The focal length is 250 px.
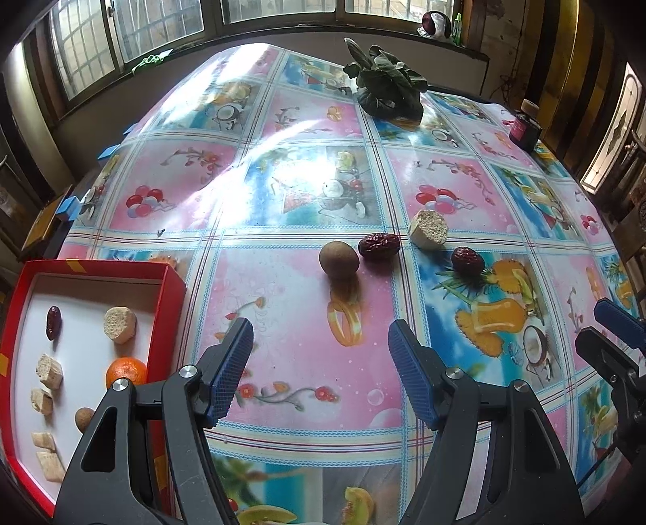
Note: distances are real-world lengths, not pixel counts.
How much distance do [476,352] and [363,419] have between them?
0.09 metres

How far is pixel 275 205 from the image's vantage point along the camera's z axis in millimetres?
207

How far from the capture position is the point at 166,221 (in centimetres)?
20.6

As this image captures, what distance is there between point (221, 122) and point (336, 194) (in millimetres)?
190

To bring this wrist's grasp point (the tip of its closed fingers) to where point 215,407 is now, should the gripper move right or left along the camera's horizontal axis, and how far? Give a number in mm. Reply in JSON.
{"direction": "left", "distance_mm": 33}

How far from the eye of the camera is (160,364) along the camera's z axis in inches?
4.68

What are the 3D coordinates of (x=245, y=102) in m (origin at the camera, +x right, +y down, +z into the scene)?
(-0.103, -0.224, 0.282)

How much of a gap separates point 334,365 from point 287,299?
5.2 cm

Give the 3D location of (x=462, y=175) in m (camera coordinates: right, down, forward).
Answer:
(0.161, -0.099, 0.235)

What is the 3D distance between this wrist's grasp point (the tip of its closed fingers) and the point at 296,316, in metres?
0.03

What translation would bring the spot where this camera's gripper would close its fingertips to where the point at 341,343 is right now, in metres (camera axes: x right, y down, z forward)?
(0.013, 0.013, 0.014)

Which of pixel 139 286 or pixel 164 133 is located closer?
pixel 139 286

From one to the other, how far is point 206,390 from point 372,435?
0.10 m

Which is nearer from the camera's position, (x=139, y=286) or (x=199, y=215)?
(x=139, y=286)

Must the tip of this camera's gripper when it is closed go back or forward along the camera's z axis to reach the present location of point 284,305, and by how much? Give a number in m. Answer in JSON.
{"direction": "forward", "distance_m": 0.028}

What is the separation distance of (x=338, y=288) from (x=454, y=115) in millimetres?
407

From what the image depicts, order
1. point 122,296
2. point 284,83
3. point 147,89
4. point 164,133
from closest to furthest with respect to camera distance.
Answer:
point 122,296
point 164,133
point 284,83
point 147,89

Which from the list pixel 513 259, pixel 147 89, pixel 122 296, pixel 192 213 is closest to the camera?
pixel 122 296

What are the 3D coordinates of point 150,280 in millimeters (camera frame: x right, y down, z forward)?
(-129, 13, 157)

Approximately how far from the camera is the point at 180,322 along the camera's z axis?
0.496 ft

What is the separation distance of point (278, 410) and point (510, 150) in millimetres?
464

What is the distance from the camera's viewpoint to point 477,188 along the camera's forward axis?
22.4 centimetres

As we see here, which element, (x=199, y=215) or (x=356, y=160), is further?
(x=356, y=160)

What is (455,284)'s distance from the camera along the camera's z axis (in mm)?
164

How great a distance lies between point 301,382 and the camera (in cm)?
13.2

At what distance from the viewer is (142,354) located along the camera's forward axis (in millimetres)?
131

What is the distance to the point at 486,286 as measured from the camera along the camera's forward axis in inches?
6.36
